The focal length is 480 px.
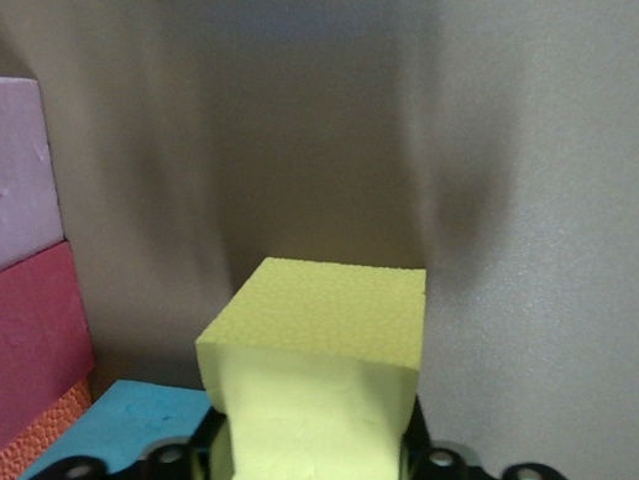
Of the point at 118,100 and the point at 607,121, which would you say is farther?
the point at 118,100

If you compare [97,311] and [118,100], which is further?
[97,311]

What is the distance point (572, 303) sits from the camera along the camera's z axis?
0.16 meters

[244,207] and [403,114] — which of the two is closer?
[403,114]

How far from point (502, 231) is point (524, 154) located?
1.05 inches

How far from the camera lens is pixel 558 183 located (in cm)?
15.0

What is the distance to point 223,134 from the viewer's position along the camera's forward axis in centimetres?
17.0

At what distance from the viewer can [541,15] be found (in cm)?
13.6

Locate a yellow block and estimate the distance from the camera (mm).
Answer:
[320, 381], 123 mm

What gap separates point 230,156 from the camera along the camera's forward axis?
172mm

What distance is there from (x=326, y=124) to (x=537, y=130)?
0.07 metres

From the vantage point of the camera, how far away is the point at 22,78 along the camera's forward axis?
0.18 m

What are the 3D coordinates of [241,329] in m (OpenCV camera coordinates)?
(-0.021, 0.024, 0.132)

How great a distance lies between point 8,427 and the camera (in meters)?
0.17

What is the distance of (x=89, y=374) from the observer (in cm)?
22.2

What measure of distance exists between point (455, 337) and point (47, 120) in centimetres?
17.1

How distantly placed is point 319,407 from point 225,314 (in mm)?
38

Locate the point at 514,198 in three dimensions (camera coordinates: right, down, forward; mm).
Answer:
(65, -14, 155)
